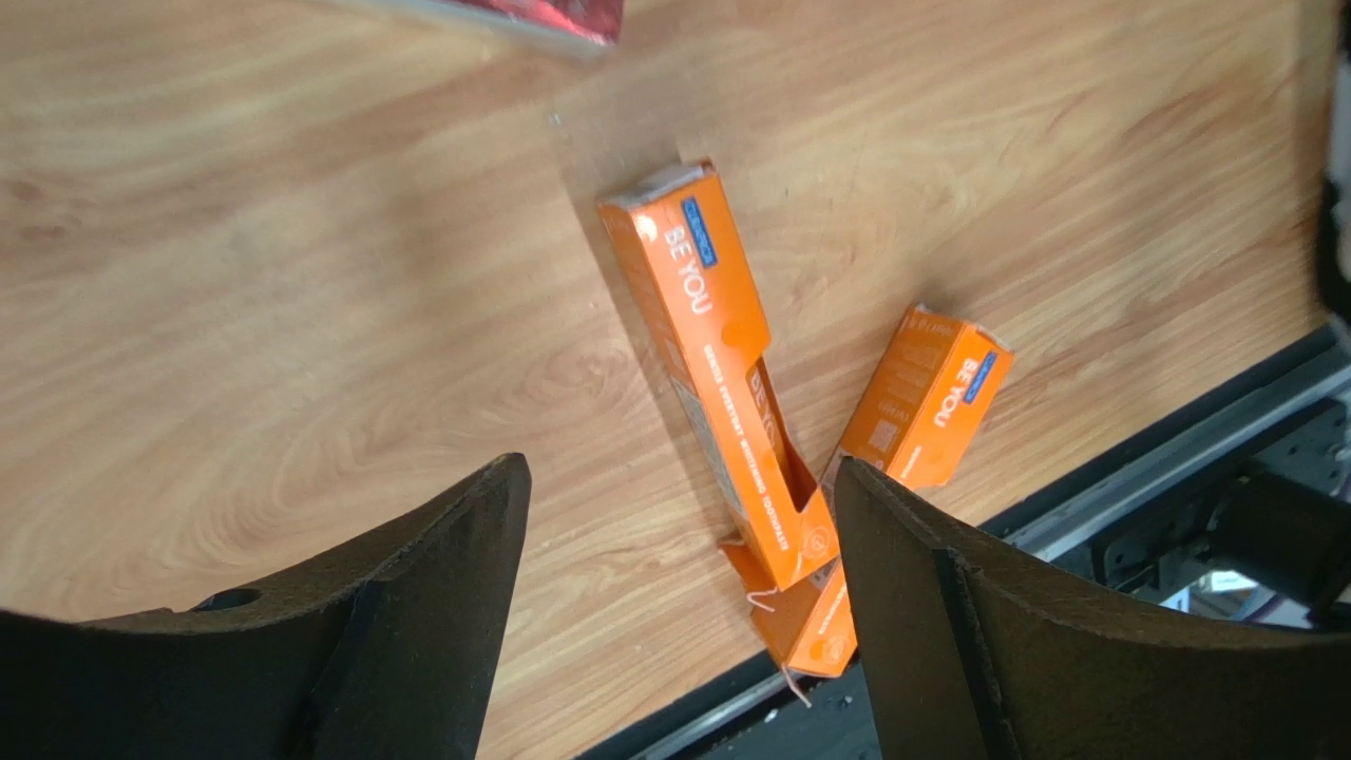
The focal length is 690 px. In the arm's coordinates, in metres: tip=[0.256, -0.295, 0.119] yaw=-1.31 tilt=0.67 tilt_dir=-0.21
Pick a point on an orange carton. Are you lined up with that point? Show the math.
Orange carton: at (945, 365)
Where the gripper would land if lowered straight down: (579, 354)
Error right in the image ≈ 0.136 m
Error up in the image ≈ -0.006 m
Image right, in the arm's axes = (cos(yaw), sin(yaw)) = (cos(-1.31), sin(-1.31)) = (0.258, -0.966)
Image up, in the arm's axes = (-sin(yaw), cos(yaw)) = (0.966, 0.258)
Move = error right × image right + error up × image up = 0.136 × (0.258, -0.966) + (-0.006) × (0.966, 0.258) = (0.029, -0.133) m
Target = tip + move = (0.256, -0.295) + (0.029, -0.133) = (0.285, -0.428) m
Length of the move = √(0.029² + (-0.133)²) = 0.136 m
Lined up (within 0.02 m)? 0.136 ≥ 0.02, so no
